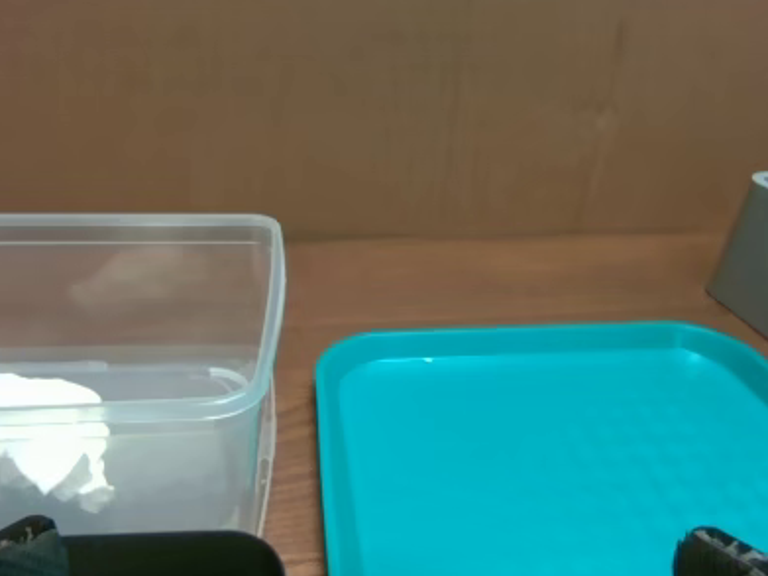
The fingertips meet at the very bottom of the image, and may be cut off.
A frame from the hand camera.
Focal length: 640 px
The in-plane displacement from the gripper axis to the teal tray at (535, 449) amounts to 92 mm right and 151 mm down.
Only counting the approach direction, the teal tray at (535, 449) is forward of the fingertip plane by 225 mm.
